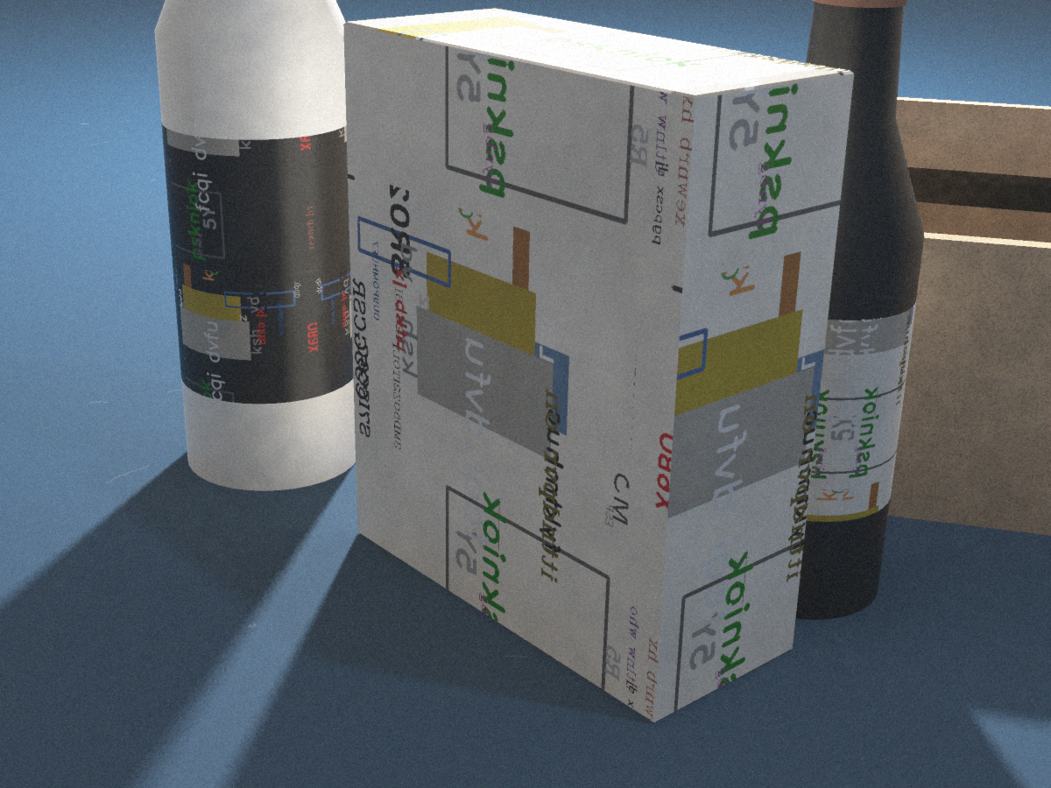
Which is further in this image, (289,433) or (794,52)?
(794,52)

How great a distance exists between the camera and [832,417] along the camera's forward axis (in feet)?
1.59

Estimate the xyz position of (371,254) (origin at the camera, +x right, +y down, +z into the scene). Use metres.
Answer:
(-0.056, -0.050, 0.514)

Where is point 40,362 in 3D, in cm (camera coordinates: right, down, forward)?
(-25.0, -1.6, 73.4)

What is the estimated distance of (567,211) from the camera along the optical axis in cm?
42.8

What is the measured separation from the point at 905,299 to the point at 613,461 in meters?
0.12

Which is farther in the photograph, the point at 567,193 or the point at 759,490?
the point at 759,490

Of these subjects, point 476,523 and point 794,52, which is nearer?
point 476,523

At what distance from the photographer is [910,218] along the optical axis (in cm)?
47.2

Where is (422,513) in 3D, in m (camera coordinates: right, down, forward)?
(-0.038, 0.044, 0.529)

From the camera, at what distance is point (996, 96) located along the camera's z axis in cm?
148.8

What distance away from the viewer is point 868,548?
512 mm

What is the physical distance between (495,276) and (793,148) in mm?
106

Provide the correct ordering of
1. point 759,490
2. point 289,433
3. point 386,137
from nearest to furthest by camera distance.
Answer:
1. point 759,490
2. point 386,137
3. point 289,433

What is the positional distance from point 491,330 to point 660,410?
0.256ft

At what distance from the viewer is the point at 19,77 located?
1477mm

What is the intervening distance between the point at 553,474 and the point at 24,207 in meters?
0.68

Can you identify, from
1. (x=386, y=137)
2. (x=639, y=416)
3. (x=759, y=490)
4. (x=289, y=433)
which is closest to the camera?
(x=639, y=416)

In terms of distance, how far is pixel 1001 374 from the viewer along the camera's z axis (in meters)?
0.56

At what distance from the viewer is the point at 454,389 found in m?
0.49

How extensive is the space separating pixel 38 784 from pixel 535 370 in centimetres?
19.6

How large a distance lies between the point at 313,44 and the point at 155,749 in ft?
0.88

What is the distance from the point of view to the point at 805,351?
44.7cm
